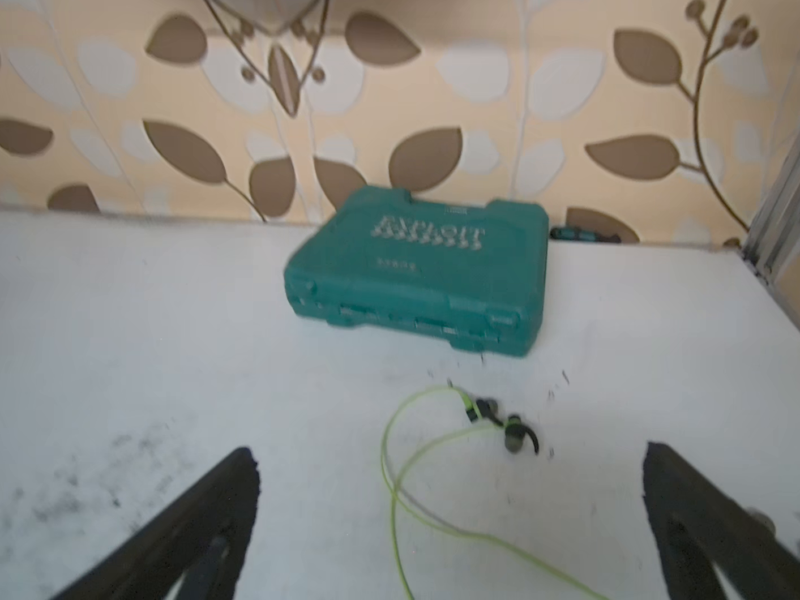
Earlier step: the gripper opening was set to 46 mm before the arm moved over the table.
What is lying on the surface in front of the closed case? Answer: A pair of earbuds with a thin cable is lying in front of the case.
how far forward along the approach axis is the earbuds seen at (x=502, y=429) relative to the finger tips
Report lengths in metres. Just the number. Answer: 0.140
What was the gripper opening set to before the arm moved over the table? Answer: 46 mm
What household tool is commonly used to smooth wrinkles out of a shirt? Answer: A clothes iron
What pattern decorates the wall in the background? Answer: The wall has a pattern of brown and pale leaves on stems with small berries.
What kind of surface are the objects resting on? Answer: A white, smudged flat surface
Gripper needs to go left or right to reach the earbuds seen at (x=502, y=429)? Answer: right
